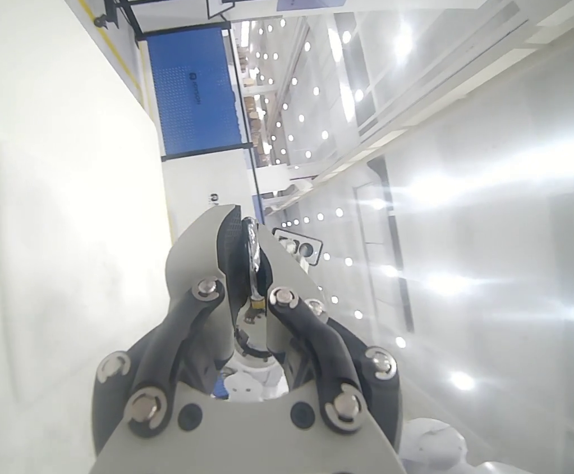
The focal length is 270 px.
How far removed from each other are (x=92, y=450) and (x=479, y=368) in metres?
5.86

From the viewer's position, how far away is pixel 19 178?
7.50 inches

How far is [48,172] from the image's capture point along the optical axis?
229 millimetres

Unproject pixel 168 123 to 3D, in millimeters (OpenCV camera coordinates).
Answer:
(-1396, -1343, 3001)

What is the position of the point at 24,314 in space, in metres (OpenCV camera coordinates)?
(-0.204, 0.061, 0.180)

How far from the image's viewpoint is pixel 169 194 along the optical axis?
3032 millimetres

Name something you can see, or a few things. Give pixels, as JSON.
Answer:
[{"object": "steel shackle", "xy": [251, 250]}]

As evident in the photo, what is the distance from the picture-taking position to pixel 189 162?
3.05 metres

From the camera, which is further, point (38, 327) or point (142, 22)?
point (142, 22)

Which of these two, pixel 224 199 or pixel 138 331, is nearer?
pixel 138 331

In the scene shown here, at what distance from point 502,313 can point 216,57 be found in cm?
547.5

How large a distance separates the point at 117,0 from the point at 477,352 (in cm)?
684.2

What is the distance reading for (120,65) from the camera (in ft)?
7.61

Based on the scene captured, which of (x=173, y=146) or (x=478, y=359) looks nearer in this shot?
(x=173, y=146)

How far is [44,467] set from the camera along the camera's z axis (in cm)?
17.4

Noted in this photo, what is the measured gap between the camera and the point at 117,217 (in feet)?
1.23

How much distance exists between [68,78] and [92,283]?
9.75 inches

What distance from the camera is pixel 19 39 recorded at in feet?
0.65
